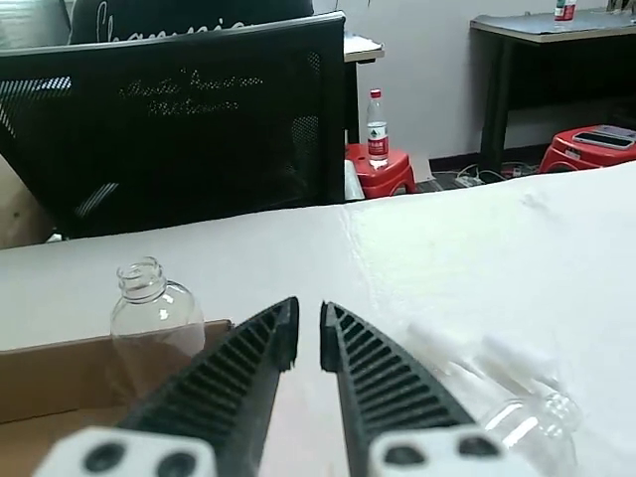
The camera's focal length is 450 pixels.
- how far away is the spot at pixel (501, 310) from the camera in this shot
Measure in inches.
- About 15.0 in.
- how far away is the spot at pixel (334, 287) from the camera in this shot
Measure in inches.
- About 16.8 in.
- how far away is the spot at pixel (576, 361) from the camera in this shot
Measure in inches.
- About 12.9 in.
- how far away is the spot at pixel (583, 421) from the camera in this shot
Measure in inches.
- About 11.2 in.
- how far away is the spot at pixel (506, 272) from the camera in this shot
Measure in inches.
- About 16.8 in.
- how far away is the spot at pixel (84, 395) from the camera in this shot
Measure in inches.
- About 12.2 in.
